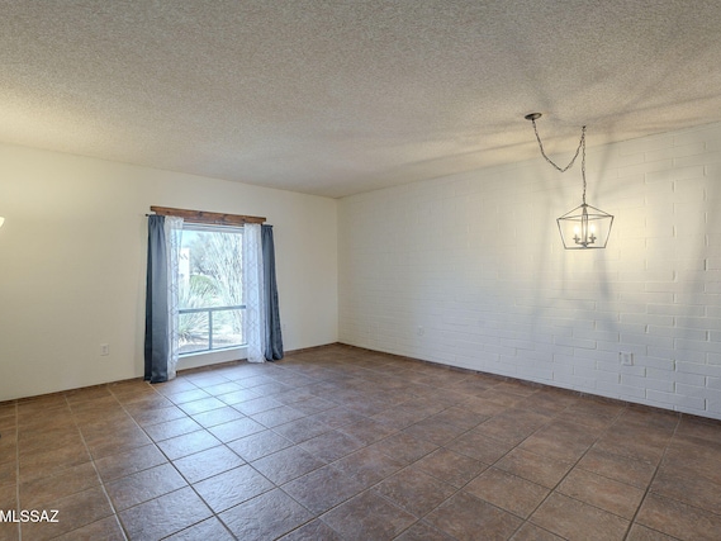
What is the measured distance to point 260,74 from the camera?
2410 millimetres

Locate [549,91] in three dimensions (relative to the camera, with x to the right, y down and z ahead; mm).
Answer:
(1328, -1258, 2699)

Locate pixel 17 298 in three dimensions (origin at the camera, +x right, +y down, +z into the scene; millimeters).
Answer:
(-3407, 276, 3705)

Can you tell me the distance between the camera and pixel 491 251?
4.64 metres

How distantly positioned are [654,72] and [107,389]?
18.1 ft

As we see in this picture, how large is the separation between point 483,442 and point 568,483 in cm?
64

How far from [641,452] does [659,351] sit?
1186mm

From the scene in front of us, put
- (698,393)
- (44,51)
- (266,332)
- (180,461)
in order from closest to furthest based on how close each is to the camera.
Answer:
(44,51) < (180,461) < (698,393) < (266,332)

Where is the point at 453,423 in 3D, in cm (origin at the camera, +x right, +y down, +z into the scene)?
(78, 130, 323)

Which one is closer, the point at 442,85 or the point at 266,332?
the point at 442,85

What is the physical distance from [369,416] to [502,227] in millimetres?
2676

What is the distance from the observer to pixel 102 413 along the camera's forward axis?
11.3 ft

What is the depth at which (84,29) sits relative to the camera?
1.93 meters

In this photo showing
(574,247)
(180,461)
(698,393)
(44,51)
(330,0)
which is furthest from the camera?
(574,247)

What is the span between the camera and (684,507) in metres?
2.12

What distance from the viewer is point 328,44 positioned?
6.90 ft

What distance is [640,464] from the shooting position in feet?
8.43

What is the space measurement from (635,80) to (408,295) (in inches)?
141

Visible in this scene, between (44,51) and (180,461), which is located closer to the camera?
(44,51)

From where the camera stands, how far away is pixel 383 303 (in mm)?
5871

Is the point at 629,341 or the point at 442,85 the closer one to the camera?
the point at 442,85

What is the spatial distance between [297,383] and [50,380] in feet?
8.32

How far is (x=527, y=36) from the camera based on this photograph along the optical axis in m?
2.05
